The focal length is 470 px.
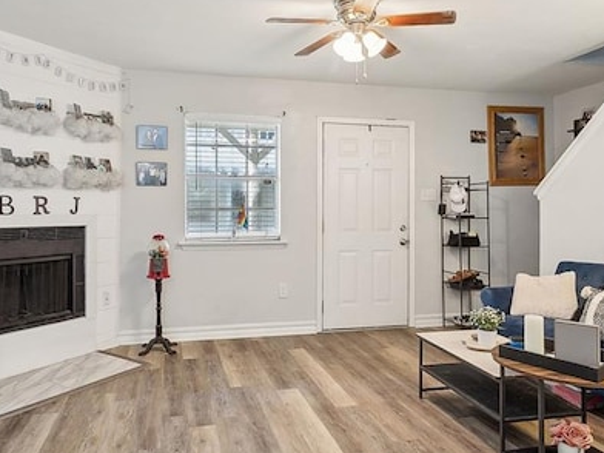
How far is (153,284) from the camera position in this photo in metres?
4.43

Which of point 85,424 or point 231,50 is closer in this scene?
point 85,424

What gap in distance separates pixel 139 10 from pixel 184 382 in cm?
260

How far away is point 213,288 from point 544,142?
4.10 m

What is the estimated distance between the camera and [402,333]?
4917 mm

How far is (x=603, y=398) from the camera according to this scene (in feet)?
10.2

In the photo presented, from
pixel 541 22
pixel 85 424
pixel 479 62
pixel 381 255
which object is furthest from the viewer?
pixel 381 255

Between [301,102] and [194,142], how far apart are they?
115 cm

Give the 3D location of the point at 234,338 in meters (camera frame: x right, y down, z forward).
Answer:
(-0.66, 1.08, 4.64)

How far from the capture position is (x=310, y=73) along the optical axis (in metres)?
4.49

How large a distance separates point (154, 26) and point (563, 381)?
325 cm

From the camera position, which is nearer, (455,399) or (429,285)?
(455,399)

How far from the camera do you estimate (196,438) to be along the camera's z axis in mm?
2660

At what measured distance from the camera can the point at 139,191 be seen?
4384mm

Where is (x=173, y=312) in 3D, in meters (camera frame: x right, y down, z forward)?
(-1.23, 0.81, 4.49)

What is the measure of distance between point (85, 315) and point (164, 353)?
0.75 meters

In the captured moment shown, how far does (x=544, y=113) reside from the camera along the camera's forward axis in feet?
18.1

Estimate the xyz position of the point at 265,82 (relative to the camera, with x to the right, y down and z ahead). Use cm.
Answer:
(-37, -145, 468)

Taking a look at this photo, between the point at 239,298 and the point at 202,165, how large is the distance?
1.35m

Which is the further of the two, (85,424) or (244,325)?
(244,325)

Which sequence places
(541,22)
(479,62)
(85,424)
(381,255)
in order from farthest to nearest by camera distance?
(381,255)
(479,62)
(541,22)
(85,424)

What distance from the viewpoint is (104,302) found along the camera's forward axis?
13.8ft

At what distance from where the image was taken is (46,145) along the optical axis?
147 inches
